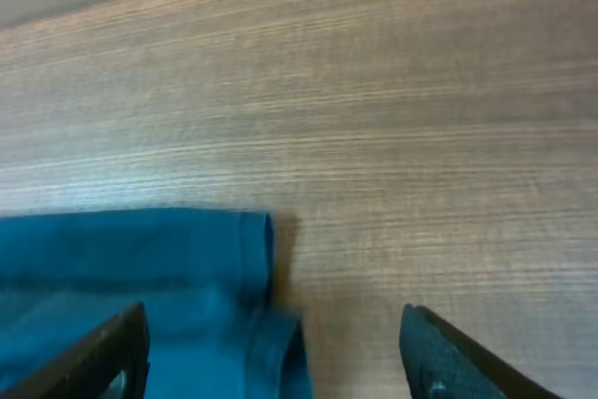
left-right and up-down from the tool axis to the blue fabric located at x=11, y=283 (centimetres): left: 14 / down: 6
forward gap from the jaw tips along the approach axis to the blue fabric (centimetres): 9
